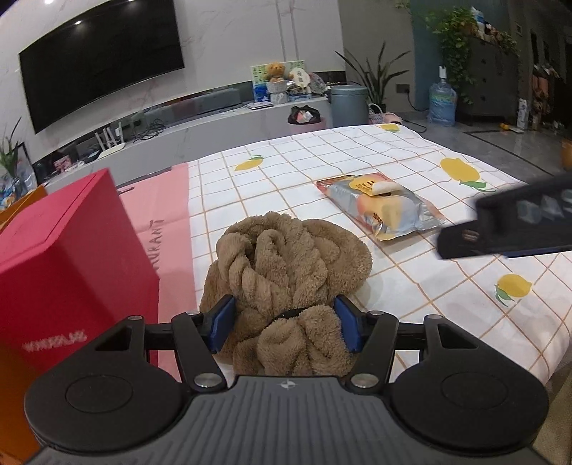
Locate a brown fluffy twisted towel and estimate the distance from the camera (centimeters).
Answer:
[286,264], 15.0 centimeters

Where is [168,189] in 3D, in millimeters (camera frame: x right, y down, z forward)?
(-206, -87, 429)

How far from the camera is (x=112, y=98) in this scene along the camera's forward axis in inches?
50.89

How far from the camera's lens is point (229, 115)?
146.9 centimetres

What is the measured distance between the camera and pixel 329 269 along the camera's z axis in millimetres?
153

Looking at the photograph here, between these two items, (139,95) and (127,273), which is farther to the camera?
(139,95)

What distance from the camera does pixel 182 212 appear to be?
1.168 feet

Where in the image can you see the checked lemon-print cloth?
(358, 157)

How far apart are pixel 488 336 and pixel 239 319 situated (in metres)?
0.176

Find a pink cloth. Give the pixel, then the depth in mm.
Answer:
[157, 200], 402 mm

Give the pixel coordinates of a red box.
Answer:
(68, 260)

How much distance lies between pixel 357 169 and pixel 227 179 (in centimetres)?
20.7

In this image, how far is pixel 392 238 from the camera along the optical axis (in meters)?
0.221

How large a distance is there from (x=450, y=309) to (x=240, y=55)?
1843mm

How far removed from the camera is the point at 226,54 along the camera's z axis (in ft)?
4.627

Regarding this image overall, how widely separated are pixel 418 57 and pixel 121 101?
2.410 meters

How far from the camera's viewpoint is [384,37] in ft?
5.283

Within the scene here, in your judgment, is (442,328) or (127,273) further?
(127,273)

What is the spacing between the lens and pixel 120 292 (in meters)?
0.150

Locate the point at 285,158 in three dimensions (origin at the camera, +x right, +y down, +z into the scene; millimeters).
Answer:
(-3, -139, 451)

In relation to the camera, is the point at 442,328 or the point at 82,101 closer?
the point at 442,328
